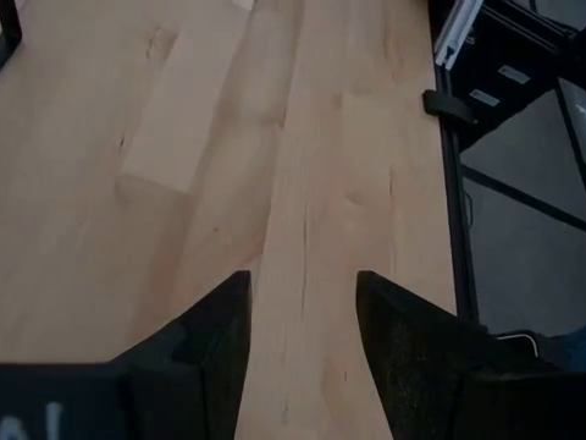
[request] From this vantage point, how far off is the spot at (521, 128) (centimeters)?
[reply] 217.3 cm
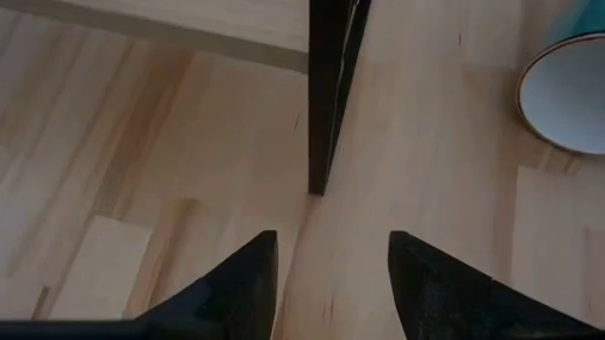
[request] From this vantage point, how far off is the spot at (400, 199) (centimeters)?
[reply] 26.2 cm
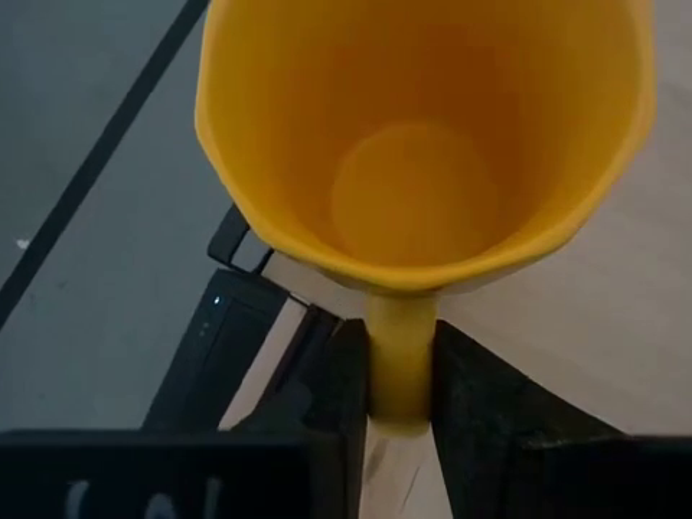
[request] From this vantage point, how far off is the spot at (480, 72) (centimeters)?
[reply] 12.0 cm
